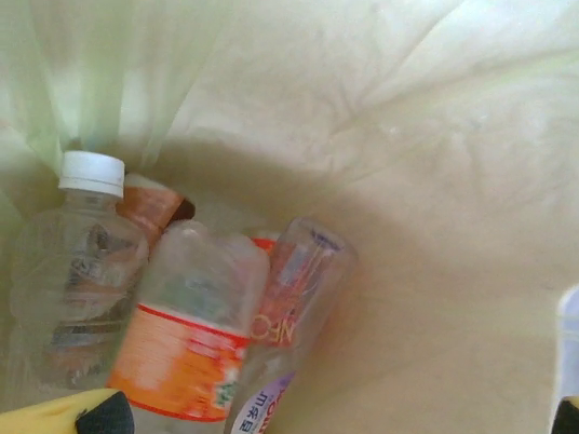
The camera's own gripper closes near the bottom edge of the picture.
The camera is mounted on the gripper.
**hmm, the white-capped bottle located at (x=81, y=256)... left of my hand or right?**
left

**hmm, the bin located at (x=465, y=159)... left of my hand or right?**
right

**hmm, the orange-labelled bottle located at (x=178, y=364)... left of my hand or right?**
left

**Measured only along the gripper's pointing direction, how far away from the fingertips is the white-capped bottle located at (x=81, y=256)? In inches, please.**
5 in

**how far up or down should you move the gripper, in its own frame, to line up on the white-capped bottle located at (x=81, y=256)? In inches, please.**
1 in down

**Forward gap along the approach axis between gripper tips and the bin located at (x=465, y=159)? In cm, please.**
11 cm

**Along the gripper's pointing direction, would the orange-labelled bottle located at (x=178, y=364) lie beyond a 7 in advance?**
no

